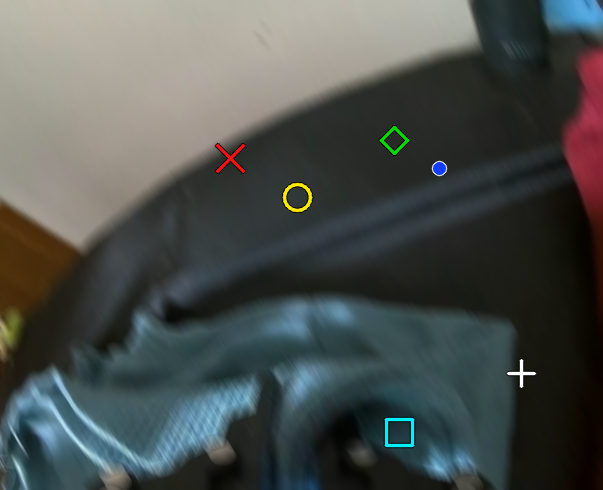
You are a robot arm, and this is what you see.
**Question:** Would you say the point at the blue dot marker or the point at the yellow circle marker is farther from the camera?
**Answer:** The point at the yellow circle marker

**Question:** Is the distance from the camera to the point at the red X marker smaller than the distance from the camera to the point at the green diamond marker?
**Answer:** No

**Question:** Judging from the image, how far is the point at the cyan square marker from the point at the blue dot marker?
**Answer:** 16.5 cm

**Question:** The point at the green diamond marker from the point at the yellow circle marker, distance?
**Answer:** 8.3 cm

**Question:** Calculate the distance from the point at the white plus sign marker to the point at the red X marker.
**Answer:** 29.6 cm

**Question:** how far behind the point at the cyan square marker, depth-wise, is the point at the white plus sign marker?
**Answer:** 2.1 cm

